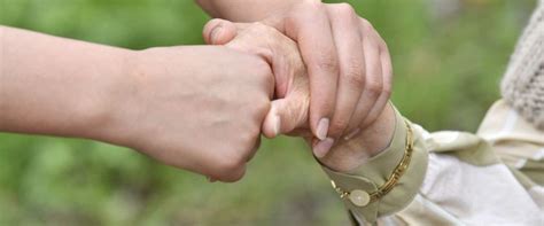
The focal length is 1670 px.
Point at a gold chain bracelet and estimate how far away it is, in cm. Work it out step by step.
Position in the image: (391, 177)
Endpoints: (350, 199), (412, 148)
Apparent size = sqrt((412 - 350)^2 + (199 - 148)^2) = 80 px
True size ≈ 5.0 cm
Depth = focal length * true size / apparent size = 1670 * 5.0 / 80 = 104.4 cm
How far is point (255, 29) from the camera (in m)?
1.027
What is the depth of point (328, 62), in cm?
99.0
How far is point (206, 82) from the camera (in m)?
0.943
